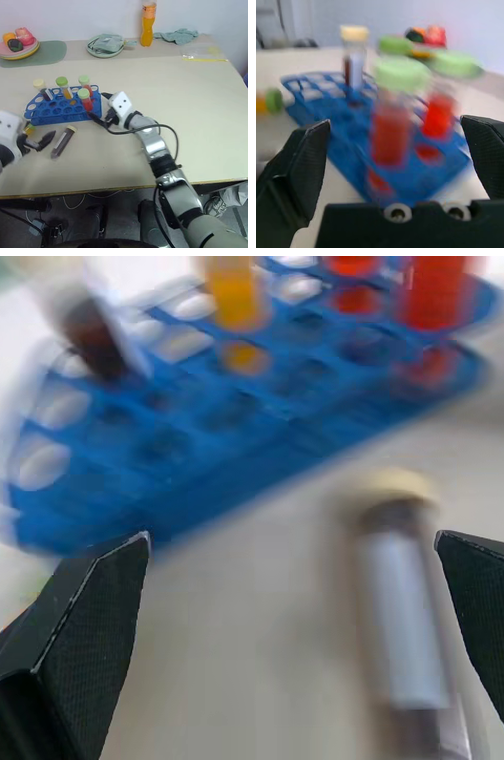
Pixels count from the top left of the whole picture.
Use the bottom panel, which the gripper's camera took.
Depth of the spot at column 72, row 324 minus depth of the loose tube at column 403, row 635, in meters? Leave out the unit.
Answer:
0.042
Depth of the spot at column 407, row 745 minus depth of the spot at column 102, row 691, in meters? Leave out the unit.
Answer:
0.055
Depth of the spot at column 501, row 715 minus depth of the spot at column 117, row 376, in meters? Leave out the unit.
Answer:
-0.133
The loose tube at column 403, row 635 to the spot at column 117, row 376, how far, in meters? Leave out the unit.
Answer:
0.175
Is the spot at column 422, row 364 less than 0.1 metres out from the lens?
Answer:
No.
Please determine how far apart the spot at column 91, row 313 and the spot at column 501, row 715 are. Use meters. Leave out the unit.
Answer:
0.200
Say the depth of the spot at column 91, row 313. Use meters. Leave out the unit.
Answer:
0.181
